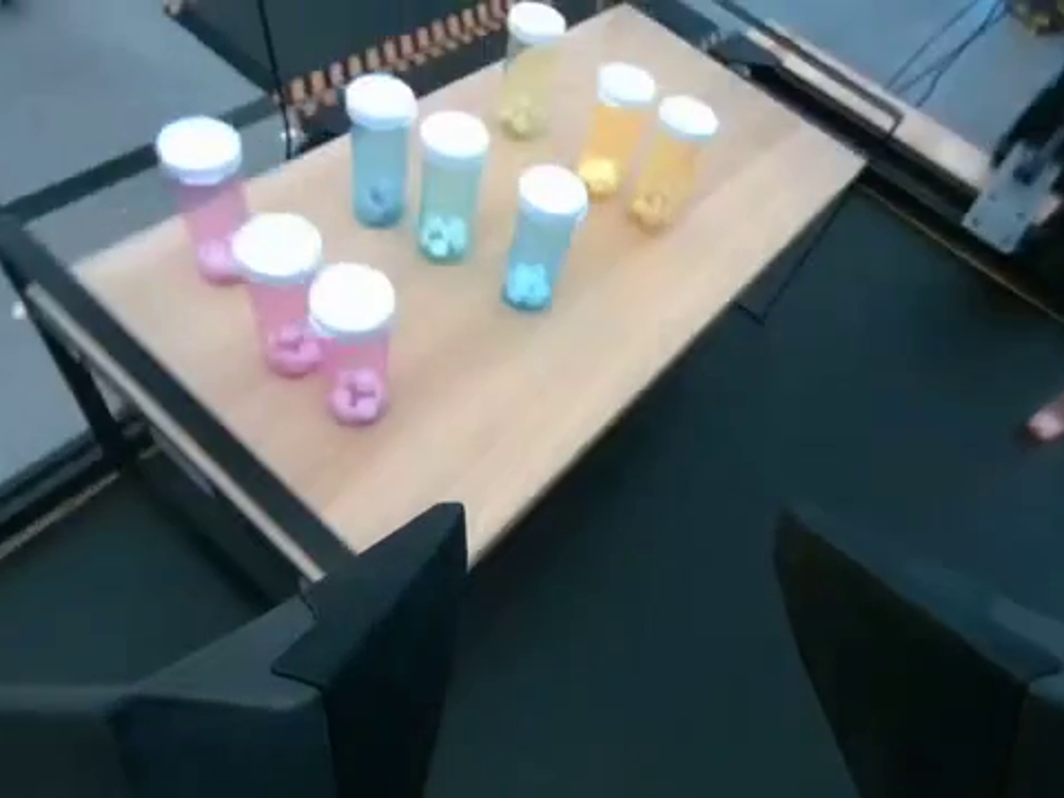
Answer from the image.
(1) To drag the white-capped pink medicine bottle near 278,240 away from the yellow bottle near 623,80, should I pull it rightward in the picture?
Solution: No
(2) Is a leftward move in the image the correct choice for getting from the yellow bottle near 623,80 to the white cap near 200,142?
Solution: Yes
